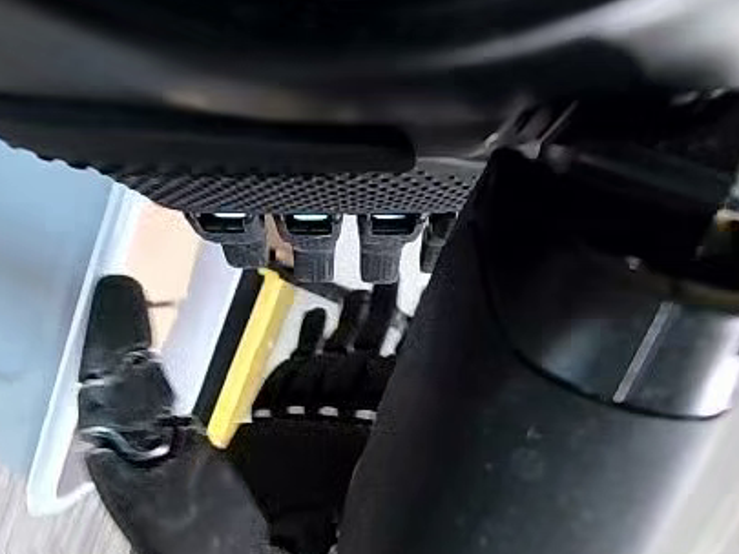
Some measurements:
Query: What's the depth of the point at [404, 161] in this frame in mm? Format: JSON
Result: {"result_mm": 64}
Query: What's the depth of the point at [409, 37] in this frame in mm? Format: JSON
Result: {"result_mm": 48}
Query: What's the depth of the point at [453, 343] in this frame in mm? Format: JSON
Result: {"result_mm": 62}
